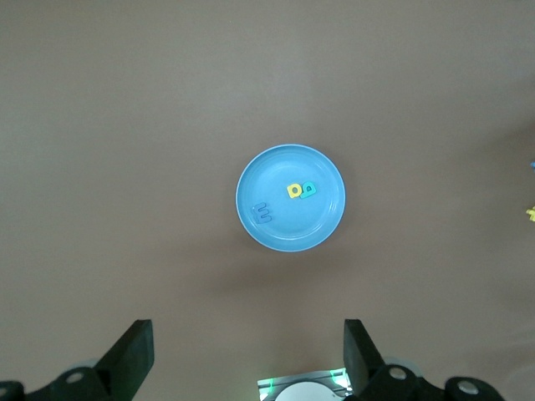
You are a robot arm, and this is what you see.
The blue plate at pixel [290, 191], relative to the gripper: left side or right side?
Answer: I'm going with right.
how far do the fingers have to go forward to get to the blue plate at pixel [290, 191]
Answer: Something like 44.1 cm.
